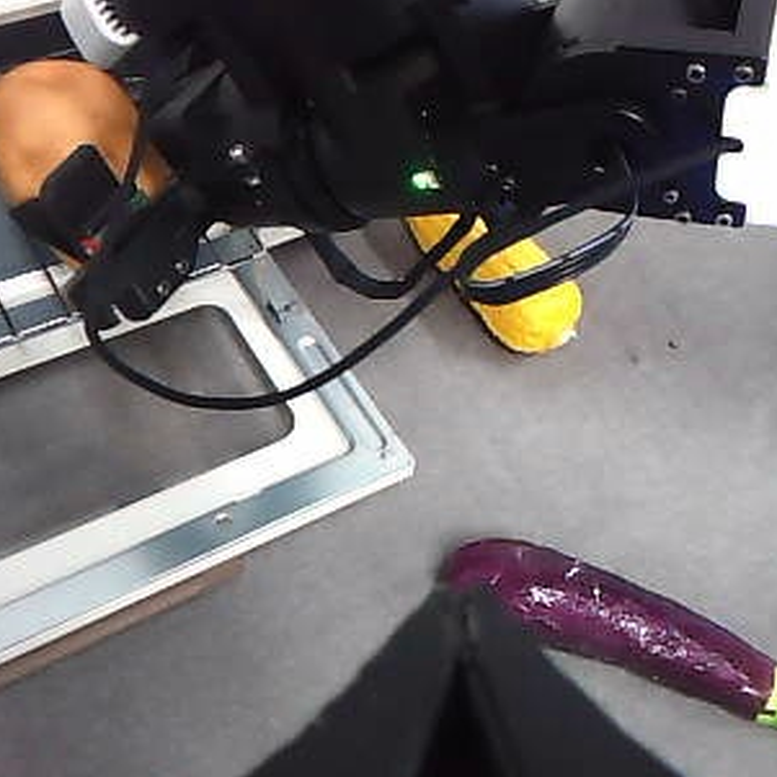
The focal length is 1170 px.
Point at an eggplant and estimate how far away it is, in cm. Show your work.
Location: (620, 633)
Opposite edges: (622, 669), (653, 593)
Size in the image = sqrt((653 - 622)^2 + (669 - 593)^2) = 82 px
Physical size ≈ 3.5 cm
Depth = focal length * physical size / size in the image = 1170 * 3.5 / 82 = 49.9 cm
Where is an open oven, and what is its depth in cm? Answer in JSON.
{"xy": [3, 416], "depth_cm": 54.7}
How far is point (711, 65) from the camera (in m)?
0.310
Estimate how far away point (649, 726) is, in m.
0.503
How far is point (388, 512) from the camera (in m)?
0.546
